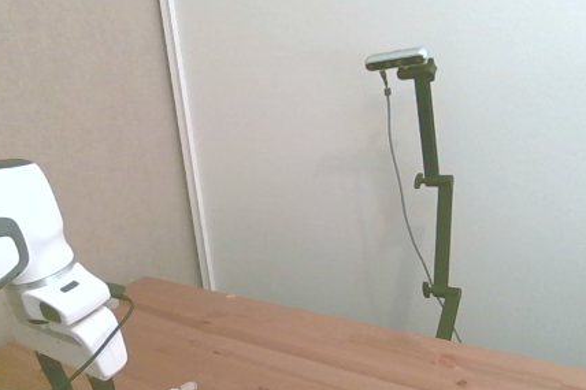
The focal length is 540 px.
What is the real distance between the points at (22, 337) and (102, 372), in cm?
16.7
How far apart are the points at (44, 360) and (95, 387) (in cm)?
10.6
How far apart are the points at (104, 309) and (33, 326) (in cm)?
12.6
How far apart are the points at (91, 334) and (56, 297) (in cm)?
5.5
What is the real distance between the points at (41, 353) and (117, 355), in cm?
15.7
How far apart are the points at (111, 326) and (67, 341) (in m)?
0.064
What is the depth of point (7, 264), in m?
0.547
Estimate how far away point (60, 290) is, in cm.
60.2
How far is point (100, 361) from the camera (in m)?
0.597
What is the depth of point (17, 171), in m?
0.572
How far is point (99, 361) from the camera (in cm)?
59.7
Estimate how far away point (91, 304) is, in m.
0.595
